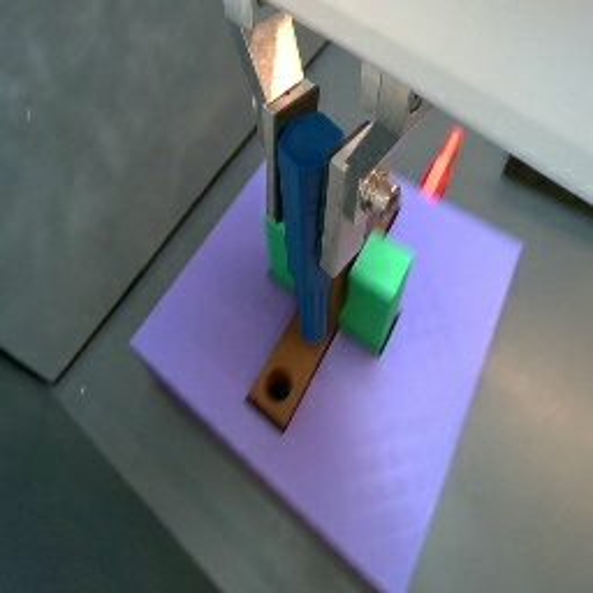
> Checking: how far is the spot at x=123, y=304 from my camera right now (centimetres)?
I'd say 36.3 cm.
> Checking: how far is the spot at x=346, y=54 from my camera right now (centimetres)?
I'd say 51.2 cm.
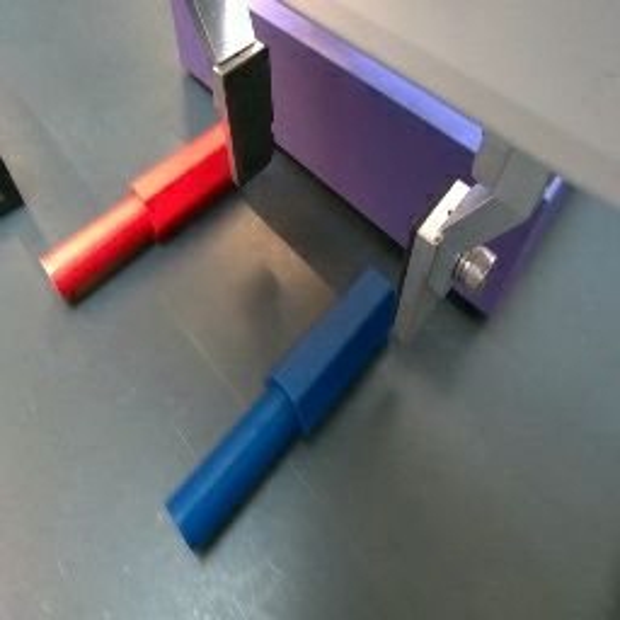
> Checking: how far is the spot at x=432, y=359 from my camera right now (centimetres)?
I'd say 15.9 cm.
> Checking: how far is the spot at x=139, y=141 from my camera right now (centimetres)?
I'd say 22.3 cm.
